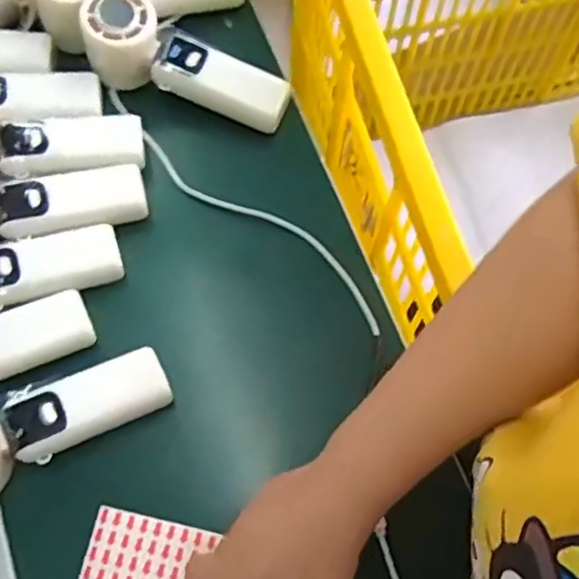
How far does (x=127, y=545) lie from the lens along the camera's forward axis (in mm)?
396

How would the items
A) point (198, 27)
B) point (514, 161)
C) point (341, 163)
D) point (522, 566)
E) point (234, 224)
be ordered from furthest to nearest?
1. point (514, 161)
2. point (341, 163)
3. point (198, 27)
4. point (234, 224)
5. point (522, 566)

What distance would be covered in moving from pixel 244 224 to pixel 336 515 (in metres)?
0.247

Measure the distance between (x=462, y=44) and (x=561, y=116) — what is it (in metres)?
0.188

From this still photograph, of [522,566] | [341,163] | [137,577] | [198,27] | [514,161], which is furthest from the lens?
[514,161]

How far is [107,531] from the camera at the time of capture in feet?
1.308

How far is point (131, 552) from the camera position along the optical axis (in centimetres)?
39.4

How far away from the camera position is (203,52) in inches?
19.97

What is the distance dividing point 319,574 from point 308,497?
0.125 ft

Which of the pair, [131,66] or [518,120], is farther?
[518,120]

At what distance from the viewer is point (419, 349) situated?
0.326 metres

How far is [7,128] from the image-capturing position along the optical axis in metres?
0.478

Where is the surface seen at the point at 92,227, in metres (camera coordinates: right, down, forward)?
(-0.144, -0.045, 0.464)

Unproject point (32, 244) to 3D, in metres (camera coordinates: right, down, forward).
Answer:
(-0.182, -0.032, 0.448)

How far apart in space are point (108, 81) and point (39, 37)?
6.3 centimetres

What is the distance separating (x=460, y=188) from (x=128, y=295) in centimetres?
55.4

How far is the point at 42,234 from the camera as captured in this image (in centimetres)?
45.6

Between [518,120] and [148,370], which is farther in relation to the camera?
[518,120]

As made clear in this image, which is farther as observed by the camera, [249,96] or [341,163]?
[341,163]

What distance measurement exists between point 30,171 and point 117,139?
0.224 ft

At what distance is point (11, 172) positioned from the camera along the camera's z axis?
47.0 centimetres

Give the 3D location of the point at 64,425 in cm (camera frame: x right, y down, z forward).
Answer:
(-14.4, 8.7, 39.7)

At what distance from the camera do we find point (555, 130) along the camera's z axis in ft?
2.917
